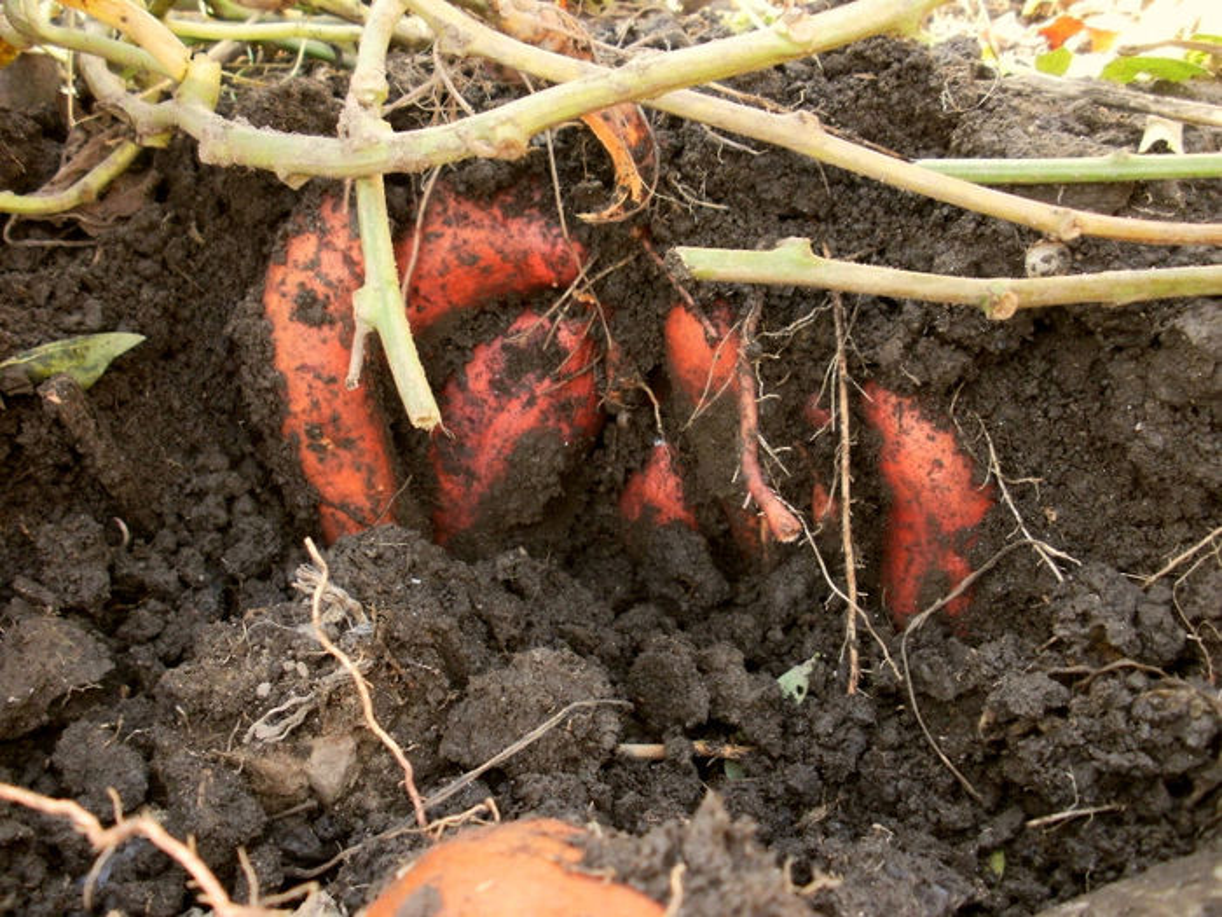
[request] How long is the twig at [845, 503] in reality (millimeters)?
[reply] 181mm
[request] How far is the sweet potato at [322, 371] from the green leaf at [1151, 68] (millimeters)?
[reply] 428mm
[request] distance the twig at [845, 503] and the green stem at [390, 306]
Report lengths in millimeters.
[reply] 224mm
